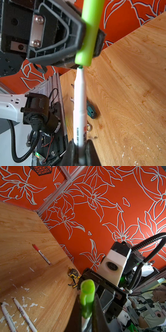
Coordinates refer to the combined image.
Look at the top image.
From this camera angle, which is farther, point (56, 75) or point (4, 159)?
point (56, 75)

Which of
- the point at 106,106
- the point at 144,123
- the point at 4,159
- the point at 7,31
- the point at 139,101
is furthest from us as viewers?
the point at 4,159

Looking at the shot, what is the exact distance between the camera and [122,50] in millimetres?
529

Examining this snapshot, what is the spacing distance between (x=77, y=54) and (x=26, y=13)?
79mm

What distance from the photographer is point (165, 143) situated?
10.47 inches

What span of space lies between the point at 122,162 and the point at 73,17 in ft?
1.035

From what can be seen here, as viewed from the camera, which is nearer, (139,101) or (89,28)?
(89,28)

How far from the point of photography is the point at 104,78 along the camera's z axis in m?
0.470

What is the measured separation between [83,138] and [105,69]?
43.8 cm

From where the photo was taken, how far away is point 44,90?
61.3 cm

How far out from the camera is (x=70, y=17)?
7.1 cm

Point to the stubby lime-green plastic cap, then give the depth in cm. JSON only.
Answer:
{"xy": [89, 26], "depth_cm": 6.8}

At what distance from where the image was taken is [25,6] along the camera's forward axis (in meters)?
0.105

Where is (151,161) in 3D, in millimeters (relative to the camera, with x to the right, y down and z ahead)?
(149, 161, 257)

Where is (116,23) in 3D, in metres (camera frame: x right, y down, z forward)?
(0.173, -0.290, 0.590)

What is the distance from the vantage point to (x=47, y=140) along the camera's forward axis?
39.4cm

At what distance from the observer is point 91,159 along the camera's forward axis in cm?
7.2

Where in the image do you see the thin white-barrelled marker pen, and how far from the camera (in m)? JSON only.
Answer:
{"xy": [79, 105], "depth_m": 0.077}

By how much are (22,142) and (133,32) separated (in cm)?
68.2
